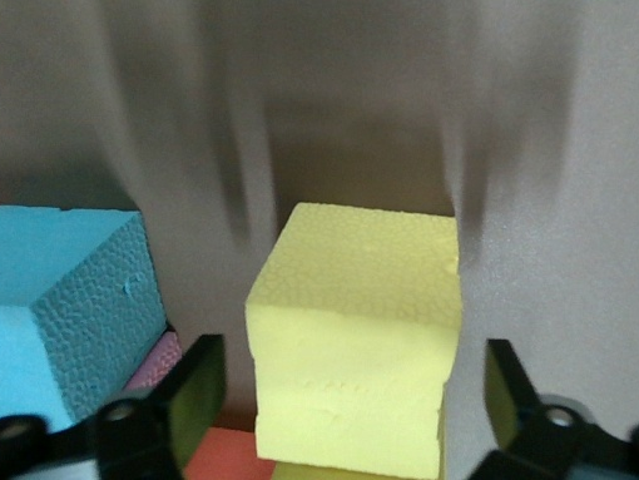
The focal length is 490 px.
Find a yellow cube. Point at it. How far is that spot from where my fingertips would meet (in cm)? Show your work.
Where the fingertips would meet: at (355, 368), depth ~ 16.4 cm
Yellow cube: at (355, 352), depth ~ 12.9 cm
Ahead = object depth - fingertip depth = 12.9 - 16.4 = -3.5 cm
Right of the fingertips ~ 0.2 cm
Down from the fingertips ~ -1.8 cm
Total distance = sqrt(ahead**2 + right**2 + down**2) = sqrt((-3.5)**2 + 0.2**2 + (-1.8)**2) = 3.9 cm
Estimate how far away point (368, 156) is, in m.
0.171
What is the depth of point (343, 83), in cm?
16.1
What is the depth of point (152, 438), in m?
0.098
